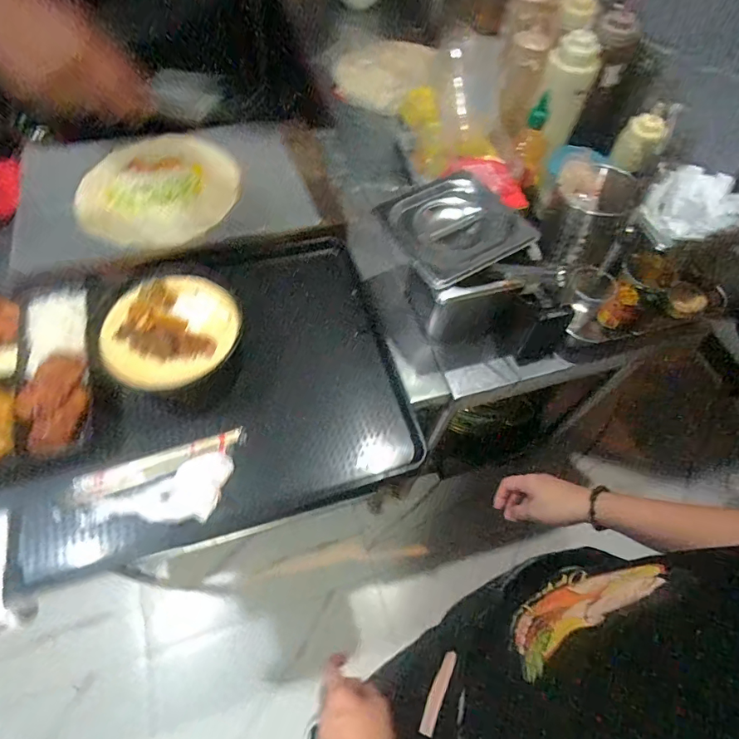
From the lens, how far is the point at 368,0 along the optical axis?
135.4 cm

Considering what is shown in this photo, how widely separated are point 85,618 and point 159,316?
102.6 cm

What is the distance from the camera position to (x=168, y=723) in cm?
112.4

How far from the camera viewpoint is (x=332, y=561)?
4.379 feet

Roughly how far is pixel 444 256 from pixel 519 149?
0.290 meters

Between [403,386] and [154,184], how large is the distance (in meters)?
0.538

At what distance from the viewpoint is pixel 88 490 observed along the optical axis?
1.866ft

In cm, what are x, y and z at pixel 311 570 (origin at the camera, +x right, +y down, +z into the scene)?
(-16.4, 57.0, 132.4)

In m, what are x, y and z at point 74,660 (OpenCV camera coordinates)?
(-0.744, 0.734, 1.175)

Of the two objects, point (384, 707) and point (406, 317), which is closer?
point (384, 707)

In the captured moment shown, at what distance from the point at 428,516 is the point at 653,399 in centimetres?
75.9

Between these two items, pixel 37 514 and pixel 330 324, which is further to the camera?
pixel 330 324

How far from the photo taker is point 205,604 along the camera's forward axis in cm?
125.5

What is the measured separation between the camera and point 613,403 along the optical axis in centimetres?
138.7

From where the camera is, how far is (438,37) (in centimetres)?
131.3

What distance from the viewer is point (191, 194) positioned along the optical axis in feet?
2.435

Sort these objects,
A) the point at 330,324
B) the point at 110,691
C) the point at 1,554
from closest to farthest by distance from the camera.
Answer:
1. the point at 1,554
2. the point at 330,324
3. the point at 110,691

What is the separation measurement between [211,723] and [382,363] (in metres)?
1.056

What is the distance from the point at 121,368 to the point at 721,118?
0.949 m

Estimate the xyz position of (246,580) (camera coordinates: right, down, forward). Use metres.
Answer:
(-0.342, 0.586, 1.291)

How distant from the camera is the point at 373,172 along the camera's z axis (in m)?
0.906

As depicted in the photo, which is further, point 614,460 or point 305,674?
point 614,460

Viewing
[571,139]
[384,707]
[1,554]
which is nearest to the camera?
[384,707]
